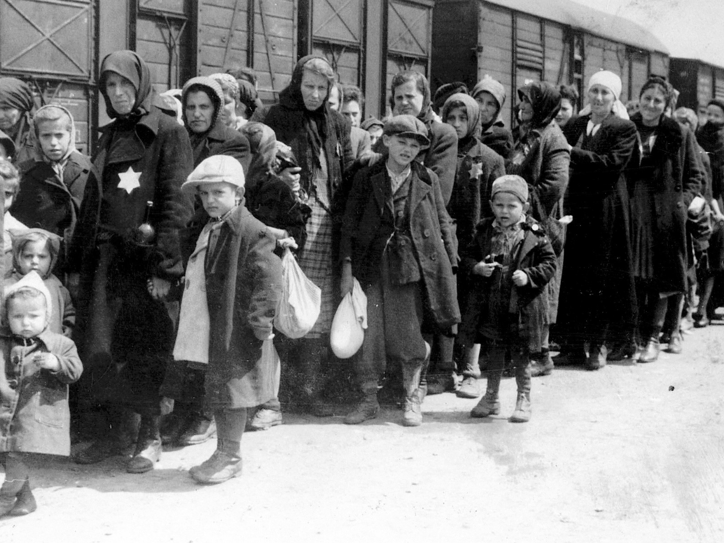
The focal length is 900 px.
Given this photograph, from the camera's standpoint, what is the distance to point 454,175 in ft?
19.7

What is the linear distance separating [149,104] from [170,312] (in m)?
1.06

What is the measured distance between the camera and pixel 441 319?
5.47 metres

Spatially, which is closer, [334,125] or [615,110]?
[334,125]

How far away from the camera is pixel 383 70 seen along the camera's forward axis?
15.8 m

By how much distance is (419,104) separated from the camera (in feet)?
20.0

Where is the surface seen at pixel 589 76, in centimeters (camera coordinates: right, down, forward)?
(501, -428, 1991)

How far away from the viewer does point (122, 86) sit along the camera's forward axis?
4.48m

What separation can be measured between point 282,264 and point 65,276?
1.16m

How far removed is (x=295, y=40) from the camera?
13.9 m

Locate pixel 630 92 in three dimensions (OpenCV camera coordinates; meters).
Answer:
(6.37, -4.26, 21.50)

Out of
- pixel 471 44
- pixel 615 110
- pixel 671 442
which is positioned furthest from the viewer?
pixel 471 44

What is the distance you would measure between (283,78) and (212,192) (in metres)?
9.68

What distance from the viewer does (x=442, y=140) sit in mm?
5867

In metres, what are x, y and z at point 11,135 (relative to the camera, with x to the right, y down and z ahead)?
(-2.28, -0.88, 5.87)

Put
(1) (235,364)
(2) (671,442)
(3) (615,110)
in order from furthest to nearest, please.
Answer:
(3) (615,110) → (2) (671,442) → (1) (235,364)

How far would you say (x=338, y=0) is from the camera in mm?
14586

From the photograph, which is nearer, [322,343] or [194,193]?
[194,193]

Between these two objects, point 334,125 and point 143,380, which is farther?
point 334,125

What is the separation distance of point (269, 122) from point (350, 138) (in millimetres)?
541

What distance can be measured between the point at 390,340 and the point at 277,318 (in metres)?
0.80

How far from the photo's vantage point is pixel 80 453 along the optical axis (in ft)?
15.1

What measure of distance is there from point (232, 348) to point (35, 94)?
25.9 feet
